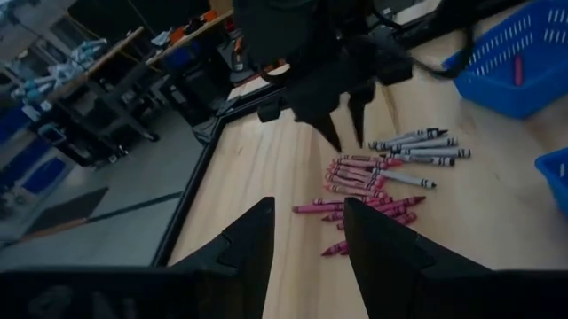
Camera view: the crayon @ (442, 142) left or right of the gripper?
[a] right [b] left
[a] right
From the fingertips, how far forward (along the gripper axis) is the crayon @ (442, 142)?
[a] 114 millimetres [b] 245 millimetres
[b] 245 millimetres
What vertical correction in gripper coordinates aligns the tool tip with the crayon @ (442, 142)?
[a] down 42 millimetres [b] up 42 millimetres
[a] down 42 millimetres
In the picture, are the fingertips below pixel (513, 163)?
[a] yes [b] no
[a] yes
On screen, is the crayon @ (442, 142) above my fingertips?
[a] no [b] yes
[b] yes
